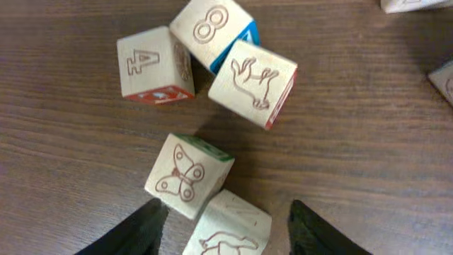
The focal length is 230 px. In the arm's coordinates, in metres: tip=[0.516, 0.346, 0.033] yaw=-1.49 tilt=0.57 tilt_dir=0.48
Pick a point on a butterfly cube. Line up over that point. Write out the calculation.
Butterfly cube: pixel (188, 173)
Going straight down, the gripper lands at: (230, 204)
Gap right in the picture ≈ -0.018 m
Gap up in the picture ≈ 0.013 m
Picture right, in the arm's axes = (cos(yaw), sin(yaw)) = (cos(-1.49), sin(-1.49)) = (0.081, -0.997)
Picture up, in the arm's axes = (-sin(yaw), cos(yaw)) = (0.997, 0.081)
Move = gap right * picture right + gap up * picture up = -0.018 * (0.081, -0.997) + 0.013 * (0.997, 0.081) = (0.012, 0.019) m
New position = tip + move = (0.516, 0.346) + (0.012, 0.019) = (0.528, 0.365) m
Distance to move = sqrt(0.012^2 + 0.019^2) = 0.022 m
Lined up already (within 0.02 m)? 0.022 >= 0.02, so no
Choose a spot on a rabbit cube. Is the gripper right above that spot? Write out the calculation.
Rabbit cube: pixel (253, 81)
Going straight down, the gripper lands at: (230, 204)
Gap right in the picture ≈ 0.011 m
Gap up in the picture ≈ 0.055 m
Picture right, in the arm's axes = (cos(yaw), sin(yaw)) = (cos(-1.49), sin(-1.49)) = (0.081, -0.997)
Picture up, in the arm's axes = (-sin(yaw), cos(yaw)) = (0.997, 0.081)
Move = gap right * picture right + gap up * picture up = 0.011 * (0.081, -0.997) + 0.055 * (0.997, 0.081) = (0.056, -0.007) m
New position = tip + move = (0.516, 0.346) + (0.056, -0.007) = (0.572, 0.339) m
Distance to move = sqrt(0.056^2 + (-0.007)^2) = 0.056 m
Lined up (within 0.02 m)? 0.056 >= 0.02, so no
